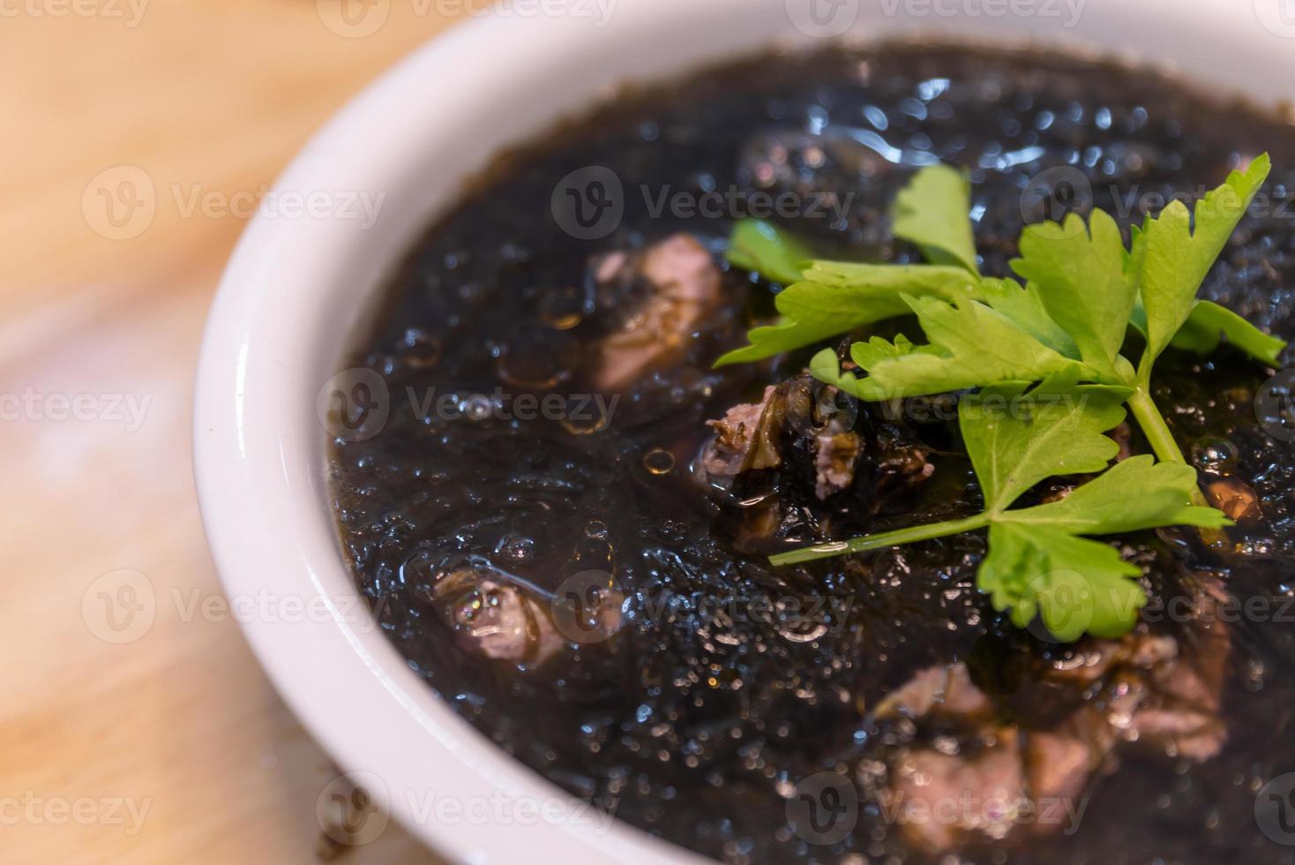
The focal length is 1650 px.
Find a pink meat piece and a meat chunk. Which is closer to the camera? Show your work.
Pink meat piece: pixel (661, 305), depth ≈ 17.4 cm
Meat chunk: pixel (1066, 748), depth ≈ 14.2 cm
Comparison: 14.2 < 17.4
Closer to the camera: meat chunk
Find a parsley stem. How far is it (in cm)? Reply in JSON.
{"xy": [880, 541], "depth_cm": 14.9}
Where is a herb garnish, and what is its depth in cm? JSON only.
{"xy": [1027, 377], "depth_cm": 14.6}
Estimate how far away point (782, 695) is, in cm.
14.6
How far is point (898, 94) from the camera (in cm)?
19.8
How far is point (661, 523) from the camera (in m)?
0.158
